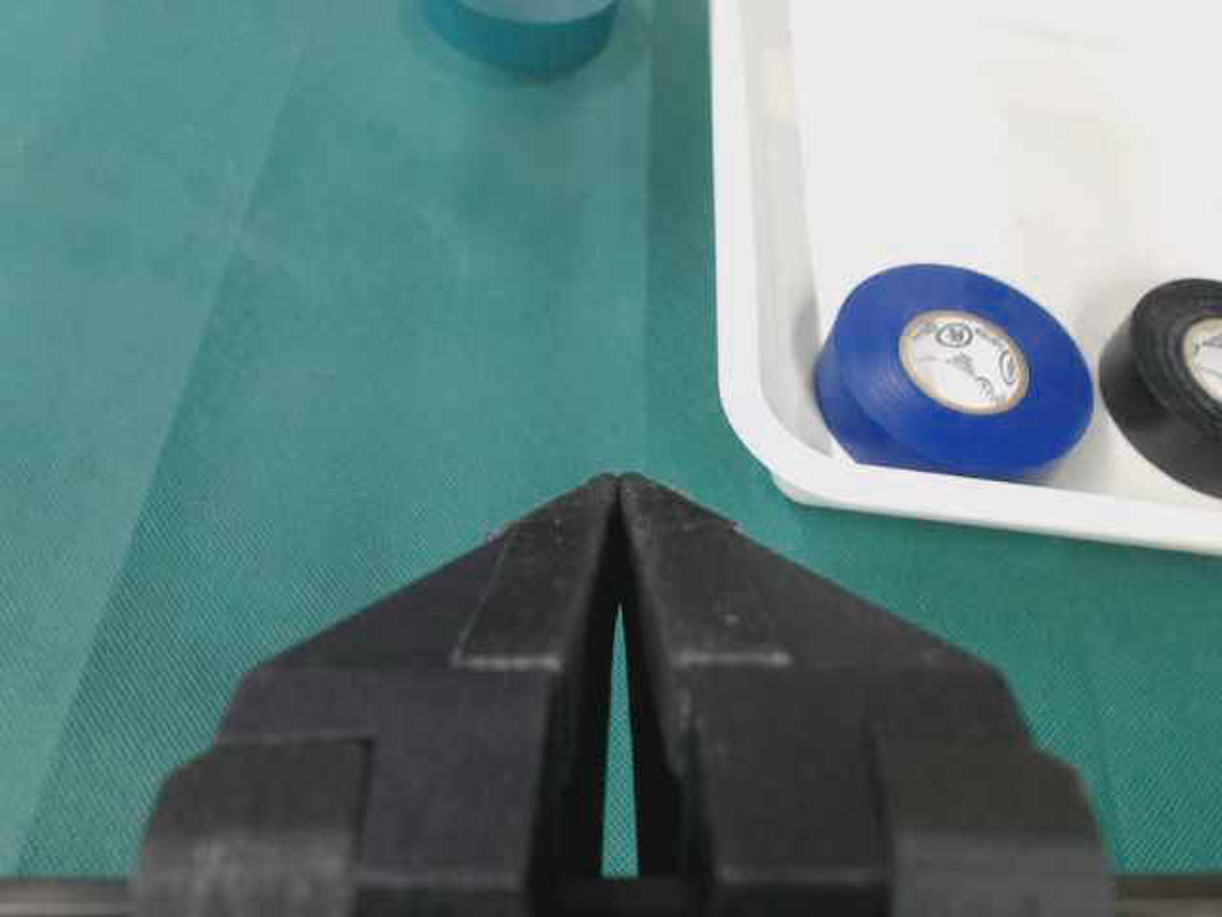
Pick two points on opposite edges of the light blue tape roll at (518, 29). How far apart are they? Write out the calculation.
Real size ≈ 5.8 cm
Opposite edges: (443, 38), (608, 38)
Apparent size = 608 - 443 = 165 px
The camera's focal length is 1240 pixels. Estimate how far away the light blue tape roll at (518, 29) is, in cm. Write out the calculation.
Distance from the camera = focal length · real size / apparent size = 1240 · 5.8 / 165 = 43.6 cm
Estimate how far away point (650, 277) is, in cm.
38.0
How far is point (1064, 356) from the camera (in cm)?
36.0
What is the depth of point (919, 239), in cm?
41.2
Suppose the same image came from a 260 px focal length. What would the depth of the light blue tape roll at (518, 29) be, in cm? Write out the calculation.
Distance from the camera = focal length · real size / apparent size = 260 · 5.8 / 165 = 9.1 cm
